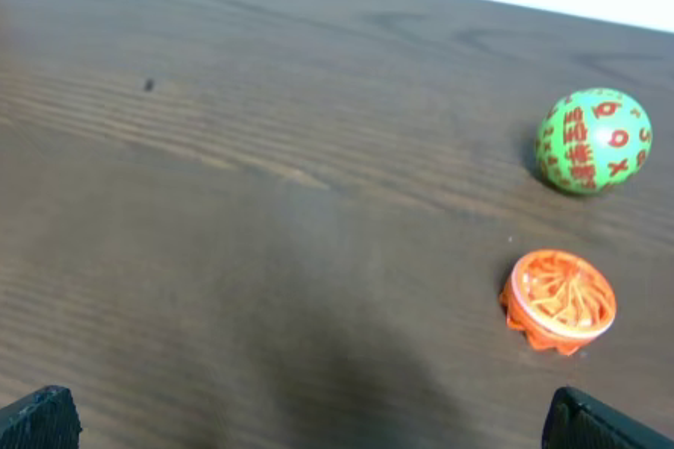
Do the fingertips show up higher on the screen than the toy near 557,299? No.
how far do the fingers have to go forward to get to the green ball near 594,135 21.6 cm ahead.
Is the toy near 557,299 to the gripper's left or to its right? Right!
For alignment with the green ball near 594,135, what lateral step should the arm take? I'd say 17.1 cm to the right.
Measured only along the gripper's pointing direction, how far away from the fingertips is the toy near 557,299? I'd say 13.7 cm.
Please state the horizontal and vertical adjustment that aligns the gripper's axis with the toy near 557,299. It's 12.7 cm to the right and 6.2 cm down.
